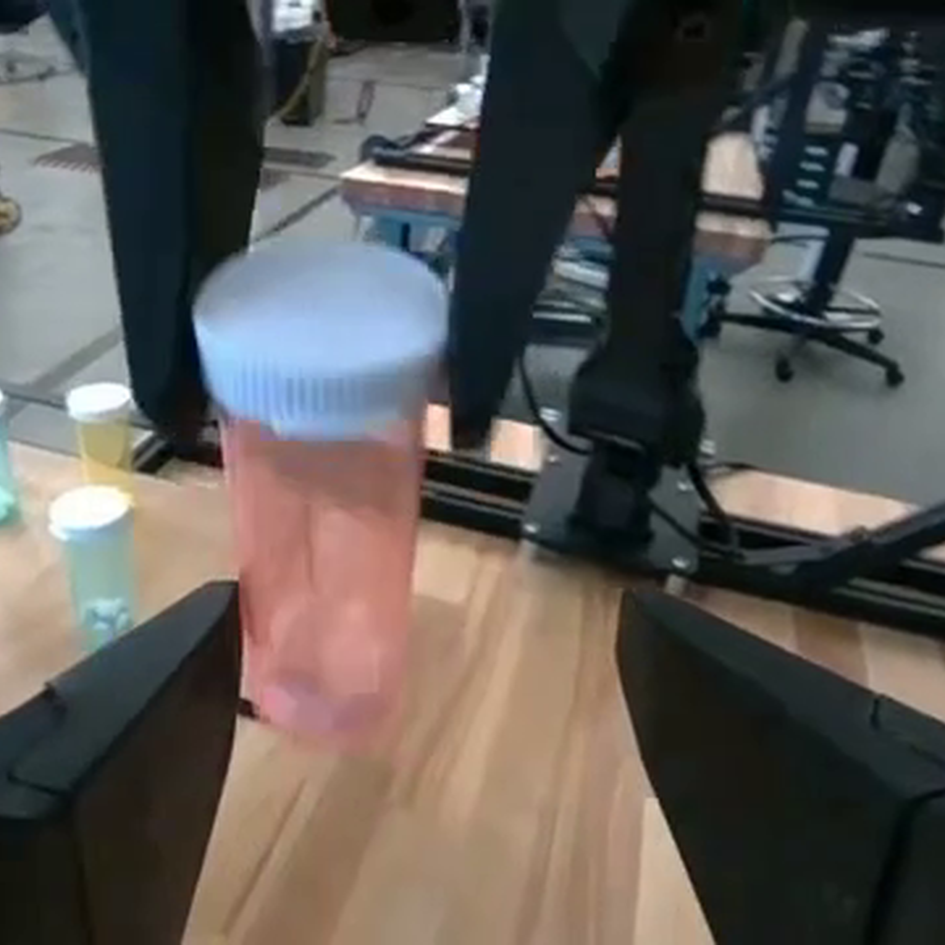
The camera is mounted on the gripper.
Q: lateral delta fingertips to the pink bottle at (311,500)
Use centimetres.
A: left: 1.7
